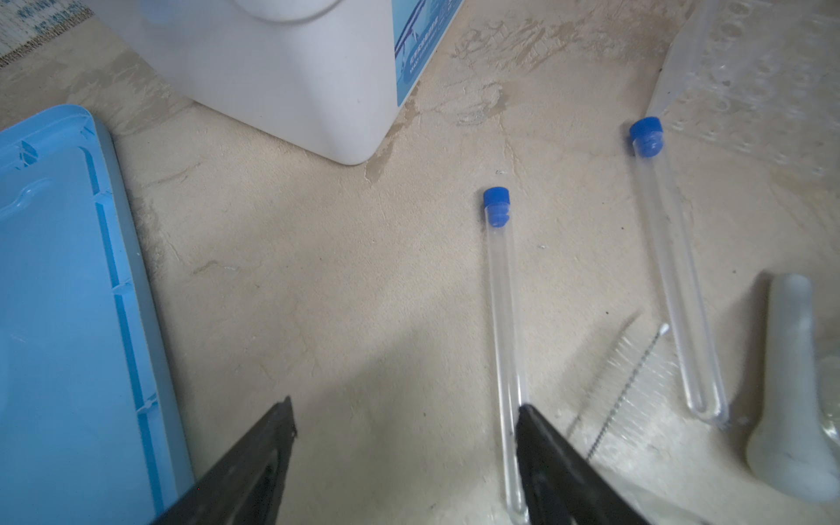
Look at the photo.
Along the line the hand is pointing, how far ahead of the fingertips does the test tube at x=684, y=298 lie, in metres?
0.066 m.
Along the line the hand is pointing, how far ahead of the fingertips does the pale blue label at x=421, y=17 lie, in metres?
0.153 m.
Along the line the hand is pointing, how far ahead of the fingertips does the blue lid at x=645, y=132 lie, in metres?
0.131 m.
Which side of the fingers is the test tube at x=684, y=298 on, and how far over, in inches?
Right 5.9 in.
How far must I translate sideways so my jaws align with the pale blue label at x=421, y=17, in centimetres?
Right 1.4 cm.
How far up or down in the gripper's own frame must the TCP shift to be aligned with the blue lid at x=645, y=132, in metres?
Up 0.069 m.
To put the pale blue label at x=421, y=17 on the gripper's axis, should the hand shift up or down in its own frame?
Up.
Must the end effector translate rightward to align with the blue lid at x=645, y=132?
Yep.
